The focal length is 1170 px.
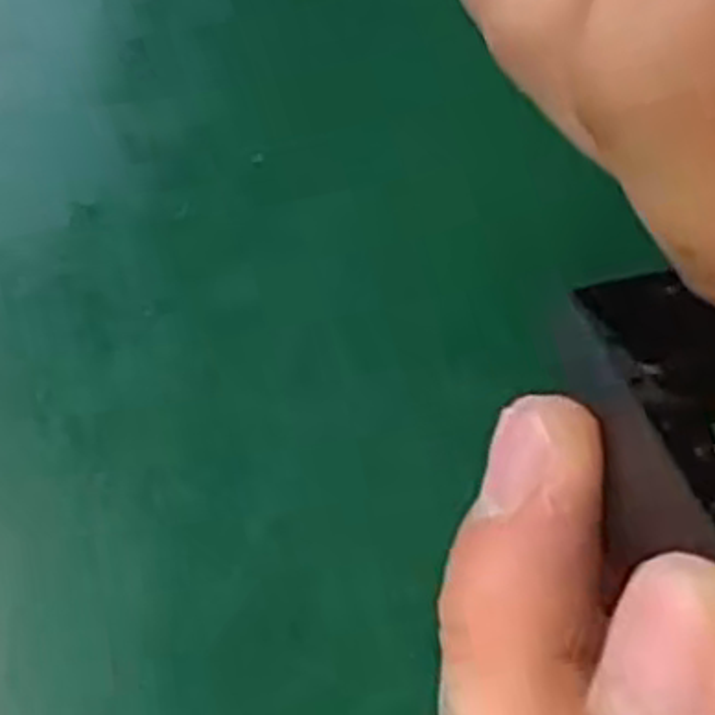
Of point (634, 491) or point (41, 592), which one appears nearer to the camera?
point (634, 491)

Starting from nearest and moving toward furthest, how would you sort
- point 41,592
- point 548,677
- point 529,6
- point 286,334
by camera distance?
point 548,677, point 529,6, point 41,592, point 286,334

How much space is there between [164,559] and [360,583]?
40 mm

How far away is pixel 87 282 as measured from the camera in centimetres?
26.2

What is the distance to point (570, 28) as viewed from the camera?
0.147 meters

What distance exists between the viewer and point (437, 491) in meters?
0.245

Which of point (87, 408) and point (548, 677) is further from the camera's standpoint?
point (87, 408)

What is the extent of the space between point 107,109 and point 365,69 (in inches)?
2.57

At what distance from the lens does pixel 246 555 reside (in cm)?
24.2

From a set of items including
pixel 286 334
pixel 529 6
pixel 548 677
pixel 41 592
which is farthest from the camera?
pixel 286 334

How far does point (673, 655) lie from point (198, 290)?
0.184 m

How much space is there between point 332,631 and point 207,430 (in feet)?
0.162

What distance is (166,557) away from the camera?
0.241 metres

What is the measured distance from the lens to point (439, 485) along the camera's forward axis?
0.807 feet

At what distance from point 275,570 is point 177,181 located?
9.4 centimetres

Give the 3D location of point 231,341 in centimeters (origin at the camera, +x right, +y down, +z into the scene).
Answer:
(-2.8, -0.4, 26.0)

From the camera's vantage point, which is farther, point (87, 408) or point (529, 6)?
point (87, 408)

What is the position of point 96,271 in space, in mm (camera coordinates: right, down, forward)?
(-59, -20, 263)

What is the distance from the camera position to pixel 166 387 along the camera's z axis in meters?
0.255

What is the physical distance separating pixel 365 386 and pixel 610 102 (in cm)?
12.4

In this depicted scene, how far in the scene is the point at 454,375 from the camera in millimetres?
257

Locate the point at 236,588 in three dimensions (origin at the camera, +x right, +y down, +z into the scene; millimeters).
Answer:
(-25, 47, 240)

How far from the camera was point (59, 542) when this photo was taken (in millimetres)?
240
